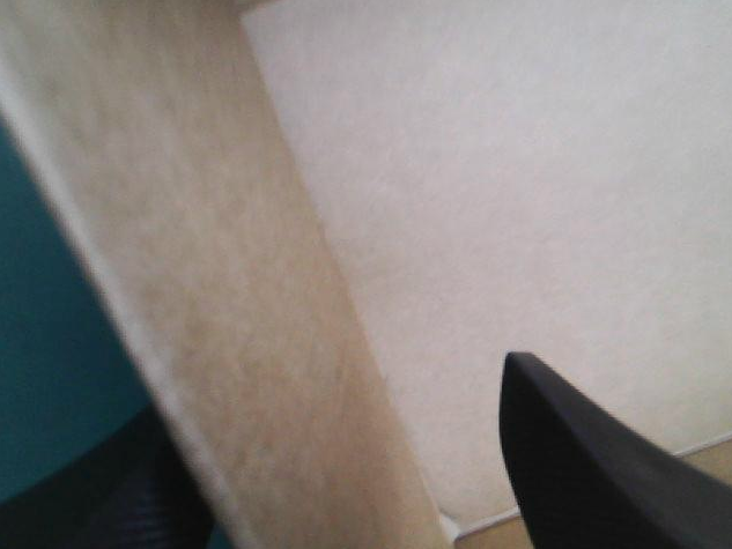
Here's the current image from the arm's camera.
Q: How far does the point at 448,495 lie from the point of view of this shot?
A: 0.199 m
B: 0.100 m
C: 0.050 m
A: A: 0.199 m
Q: Give the depth of the point at 481,459 relative to the camera.
A: 0.409 m
B: 0.851 m
C: 0.196 m
D: 0.094 m
A: C: 0.196 m
Q: How far away from the viewer does the point at 568,128 sit?
A: 0.244 m
B: 0.165 m
A: B: 0.165 m
Q: Quick one: depth of the point at 137,520?
A: 0.113 m
B: 0.049 m
C: 0.074 m
A: C: 0.074 m
Q: How far is the point at 660,136 from where the picture was taken?
A: 0.167 m
B: 0.353 m
A: A: 0.167 m
